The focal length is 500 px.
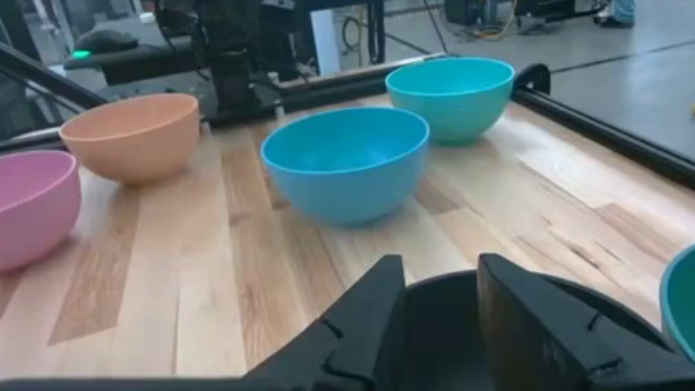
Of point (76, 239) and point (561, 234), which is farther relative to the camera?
point (76, 239)

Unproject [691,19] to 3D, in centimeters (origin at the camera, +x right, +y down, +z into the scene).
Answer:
(314.4, -161.5, 425.0)

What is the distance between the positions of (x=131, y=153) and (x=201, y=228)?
0.418 feet

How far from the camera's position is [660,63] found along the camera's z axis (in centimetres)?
341.8

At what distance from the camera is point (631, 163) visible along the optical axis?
485 mm

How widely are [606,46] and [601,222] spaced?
4115 mm

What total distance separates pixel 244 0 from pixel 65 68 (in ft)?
1.965

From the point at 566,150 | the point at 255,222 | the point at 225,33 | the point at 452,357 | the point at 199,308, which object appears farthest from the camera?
the point at 225,33

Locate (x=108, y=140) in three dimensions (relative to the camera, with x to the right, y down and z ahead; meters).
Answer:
(-0.242, -0.056, 0.529)

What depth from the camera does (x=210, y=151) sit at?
0.666 metres

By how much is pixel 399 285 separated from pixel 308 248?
0.352m

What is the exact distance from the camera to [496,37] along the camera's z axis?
14.781 feet

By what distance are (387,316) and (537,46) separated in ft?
14.823

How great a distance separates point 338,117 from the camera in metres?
0.513

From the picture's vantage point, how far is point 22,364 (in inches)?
14.22

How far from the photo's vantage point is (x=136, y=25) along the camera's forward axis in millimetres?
1302

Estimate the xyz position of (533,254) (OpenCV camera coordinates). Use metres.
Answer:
(0.147, 0.047, 0.383)

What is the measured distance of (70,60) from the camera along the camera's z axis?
98.8 centimetres

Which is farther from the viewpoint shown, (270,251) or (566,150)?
(566,150)

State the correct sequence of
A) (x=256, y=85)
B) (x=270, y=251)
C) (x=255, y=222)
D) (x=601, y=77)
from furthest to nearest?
(x=601, y=77), (x=256, y=85), (x=255, y=222), (x=270, y=251)

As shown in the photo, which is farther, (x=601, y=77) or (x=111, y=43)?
(x=601, y=77)

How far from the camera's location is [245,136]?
69.5 cm

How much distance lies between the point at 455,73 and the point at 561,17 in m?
4.707
